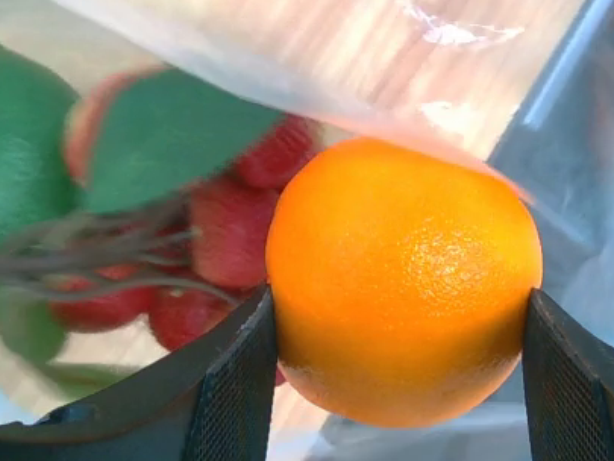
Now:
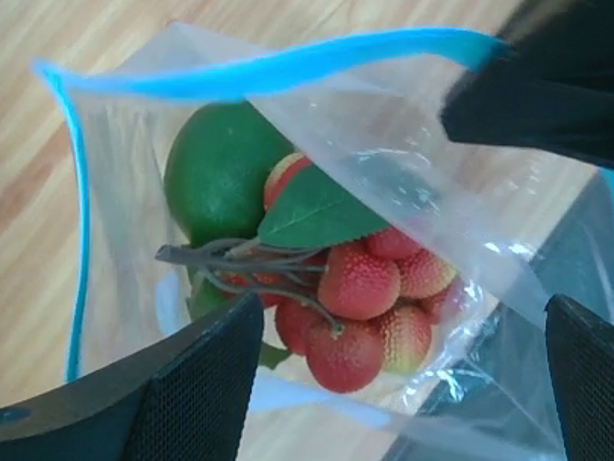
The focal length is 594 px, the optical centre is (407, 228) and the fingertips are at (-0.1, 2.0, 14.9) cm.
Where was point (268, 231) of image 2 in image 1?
[101, 195]
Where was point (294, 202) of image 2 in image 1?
[124, 143]
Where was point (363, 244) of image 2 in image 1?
[232, 178]
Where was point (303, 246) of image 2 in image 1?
[160, 197]
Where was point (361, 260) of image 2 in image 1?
[238, 200]
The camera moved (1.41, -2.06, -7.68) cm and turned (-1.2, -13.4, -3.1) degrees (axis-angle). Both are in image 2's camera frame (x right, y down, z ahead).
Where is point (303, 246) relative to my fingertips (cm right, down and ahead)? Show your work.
In image 1: (160, 197)
Lens distortion: small
With the camera's turn undone = (160, 197) rotated by (1.2, 13.4, 3.1) degrees = (313, 178)
Shift in y = 178 − 246 = -68 px
Pixels from centre = 178 − 228 = -50 px
Depth = (focal length × move down − pixels from centre × move ahead) ÷ shift = (594 × (-2.06) − (-50) × (-7.68)) ÷ (-68) = (-1223.64 − 384) ÷ (-68) = -1607.64 ÷ (-68) = 23.6 cm
Right of the camera = (x − centre x) × depth ÷ focal length = (303 − 407) × 23.6 ÷ 594 = -4.1 cm
Down from the camera = (y − centre y) × depth ÷ focal length = (246 − 228) × 23.6 ÷ 594 = 0.7 cm
Offset = (right, down, depth) − fingertips = (-4.1, 0.7, 23.6) − (-0.1, 2.0, 14.9) = (-4.0, -1.3, 8.7) cm
Between the fingers? no
